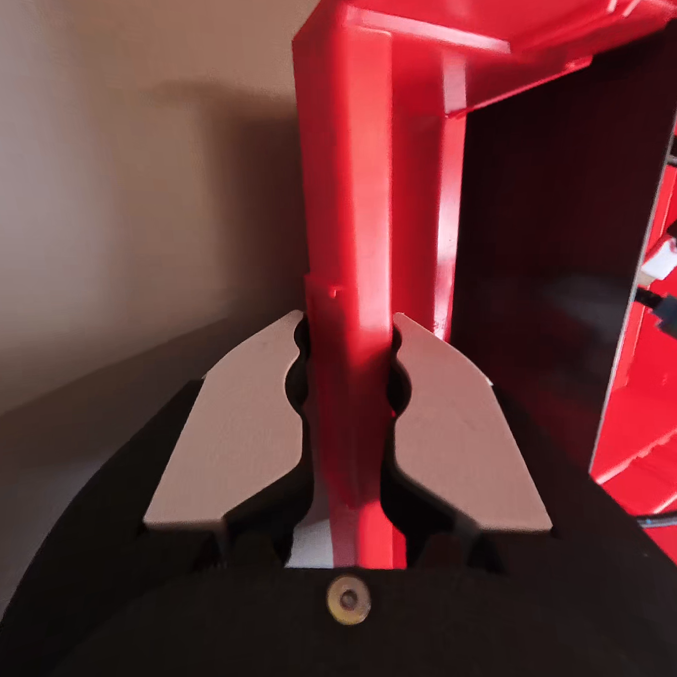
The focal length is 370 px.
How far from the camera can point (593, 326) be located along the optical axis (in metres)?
0.118

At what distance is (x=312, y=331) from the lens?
0.121 meters

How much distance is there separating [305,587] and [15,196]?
12.3cm

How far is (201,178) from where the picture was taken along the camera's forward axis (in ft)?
0.403

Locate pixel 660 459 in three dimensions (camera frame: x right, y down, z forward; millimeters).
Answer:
(199, 75, 220)

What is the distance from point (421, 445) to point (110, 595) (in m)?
0.057

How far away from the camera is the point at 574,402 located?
0.127m

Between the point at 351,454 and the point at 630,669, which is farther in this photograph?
the point at 351,454

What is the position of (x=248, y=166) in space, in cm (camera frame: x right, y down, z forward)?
(-3.0, -5.9, 12.8)

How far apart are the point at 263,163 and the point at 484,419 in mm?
109

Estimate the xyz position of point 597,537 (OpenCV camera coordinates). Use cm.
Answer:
(4.3, 3.3, 6.0)

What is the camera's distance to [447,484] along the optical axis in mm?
68

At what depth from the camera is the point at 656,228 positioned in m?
0.253

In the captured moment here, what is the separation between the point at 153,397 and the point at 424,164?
138 mm

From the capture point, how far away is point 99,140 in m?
0.109

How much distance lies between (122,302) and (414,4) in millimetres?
113

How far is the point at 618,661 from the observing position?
0.143ft

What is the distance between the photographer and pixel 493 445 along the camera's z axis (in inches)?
3.00

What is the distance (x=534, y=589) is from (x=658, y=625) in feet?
0.054
